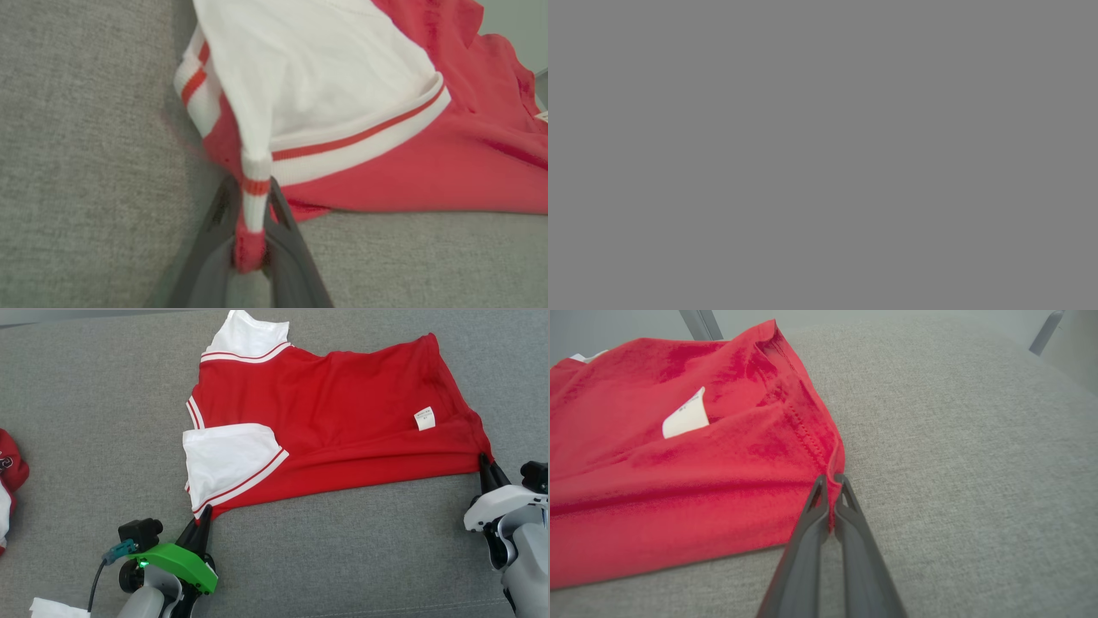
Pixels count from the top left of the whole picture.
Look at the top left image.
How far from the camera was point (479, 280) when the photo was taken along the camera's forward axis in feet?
0.555

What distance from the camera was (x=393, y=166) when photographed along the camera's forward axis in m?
0.154

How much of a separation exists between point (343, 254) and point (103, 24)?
12.0 cm

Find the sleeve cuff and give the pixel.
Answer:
(254, 204)

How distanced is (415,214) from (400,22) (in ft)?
0.440

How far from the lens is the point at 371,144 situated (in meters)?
0.137

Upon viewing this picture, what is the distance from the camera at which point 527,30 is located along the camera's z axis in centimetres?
90.6

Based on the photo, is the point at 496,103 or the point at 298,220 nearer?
the point at 298,220

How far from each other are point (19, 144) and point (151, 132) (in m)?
0.035

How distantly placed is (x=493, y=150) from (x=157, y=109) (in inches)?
8.90

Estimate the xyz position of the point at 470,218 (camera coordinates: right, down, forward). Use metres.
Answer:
(0.113, 0.037, 0.188)

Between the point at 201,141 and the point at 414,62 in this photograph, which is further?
the point at 414,62

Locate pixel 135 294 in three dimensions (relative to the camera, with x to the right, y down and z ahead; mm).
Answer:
(-36, 37, 76)

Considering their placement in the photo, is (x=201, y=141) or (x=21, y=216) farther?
(x=201, y=141)

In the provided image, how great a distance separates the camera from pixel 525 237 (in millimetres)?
224

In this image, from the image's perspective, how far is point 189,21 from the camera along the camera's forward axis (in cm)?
12.6

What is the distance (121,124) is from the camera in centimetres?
9.1

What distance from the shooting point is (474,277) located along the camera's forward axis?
0.552ft
